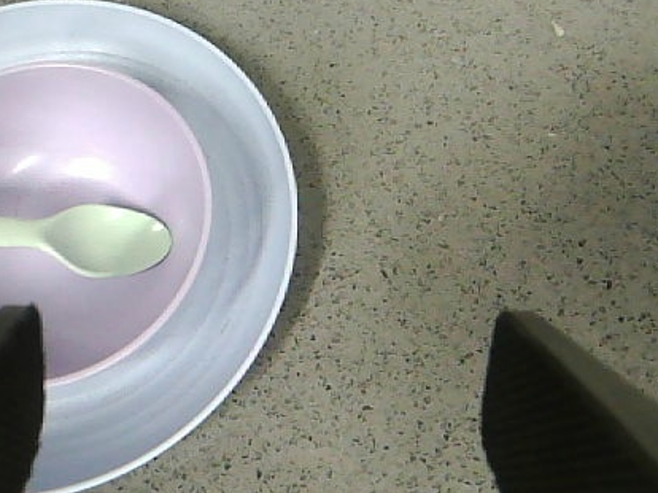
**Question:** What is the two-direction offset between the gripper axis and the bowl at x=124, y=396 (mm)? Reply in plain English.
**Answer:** To line the gripper up with the bowl at x=124, y=396 in its own frame, it should move 59 mm left and 130 mm down.

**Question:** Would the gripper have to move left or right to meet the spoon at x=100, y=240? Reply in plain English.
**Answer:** Horizontally, the spoon at x=100, y=240 is offset from the gripper to the left.

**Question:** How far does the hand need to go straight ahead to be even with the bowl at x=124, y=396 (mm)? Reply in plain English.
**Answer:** For the fingertips to be even with the bowl at x=124, y=396, the arm must advance 162 mm.

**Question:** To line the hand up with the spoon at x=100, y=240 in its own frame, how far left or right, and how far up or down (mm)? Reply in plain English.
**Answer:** Aligning the claw with the spoon at x=100, y=240 in gripper coordinates takes 72 mm left and 79 mm down.

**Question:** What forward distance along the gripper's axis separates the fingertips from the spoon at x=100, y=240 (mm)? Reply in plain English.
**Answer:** To be level with the spoon at x=100, y=240, the gripper must still advance 198 mm.

